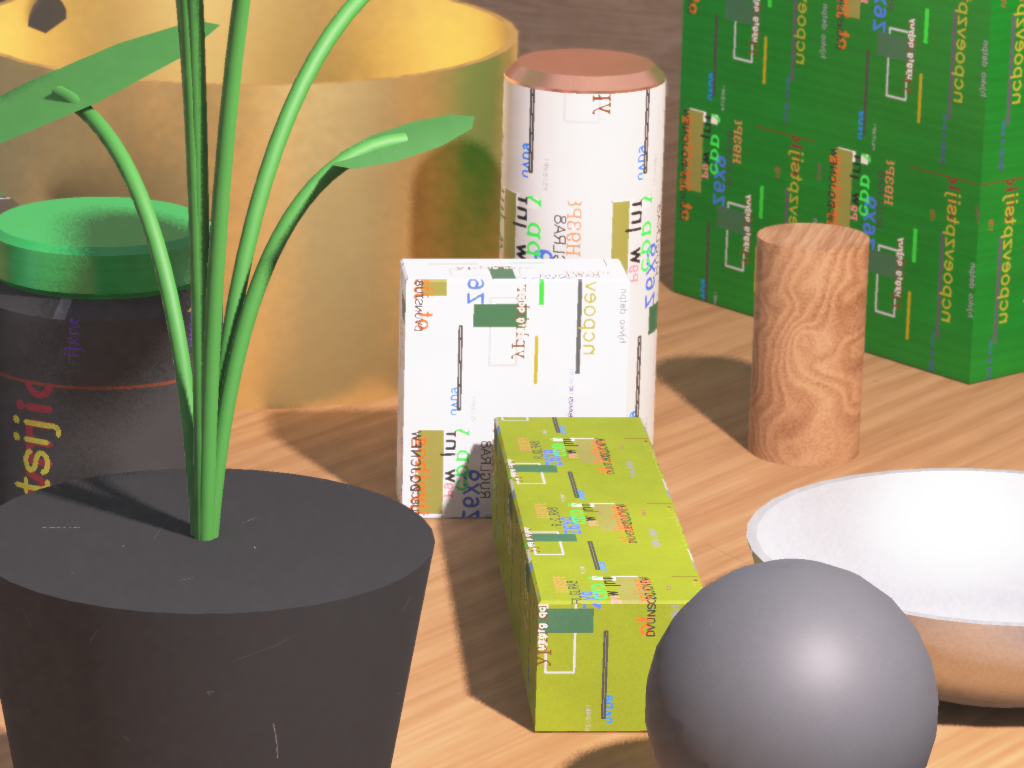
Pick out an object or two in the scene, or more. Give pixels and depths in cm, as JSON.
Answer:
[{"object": "cylinder", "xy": [808, 344], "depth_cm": 134.2}]

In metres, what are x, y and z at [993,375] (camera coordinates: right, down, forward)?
(0.174, -0.003, 1.460)

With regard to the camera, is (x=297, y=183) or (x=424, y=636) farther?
(x=297, y=183)

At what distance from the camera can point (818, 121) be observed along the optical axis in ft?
4.891

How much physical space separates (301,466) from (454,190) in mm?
133

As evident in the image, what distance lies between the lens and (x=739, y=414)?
1.411 metres

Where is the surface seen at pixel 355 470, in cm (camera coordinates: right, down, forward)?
(-5.2, 2.9, 133.7)

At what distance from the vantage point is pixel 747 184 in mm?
1526

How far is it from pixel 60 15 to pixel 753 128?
0.264m

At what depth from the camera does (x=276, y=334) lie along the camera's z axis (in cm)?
139.6

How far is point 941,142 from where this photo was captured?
1444mm

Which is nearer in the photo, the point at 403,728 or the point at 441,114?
the point at 403,728

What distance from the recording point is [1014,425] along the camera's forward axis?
4.613ft

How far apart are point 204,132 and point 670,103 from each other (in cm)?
99.9

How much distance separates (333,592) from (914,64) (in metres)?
0.583

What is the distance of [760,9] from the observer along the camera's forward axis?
1505 millimetres

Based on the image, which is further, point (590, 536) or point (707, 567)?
point (707, 567)

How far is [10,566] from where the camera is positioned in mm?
931
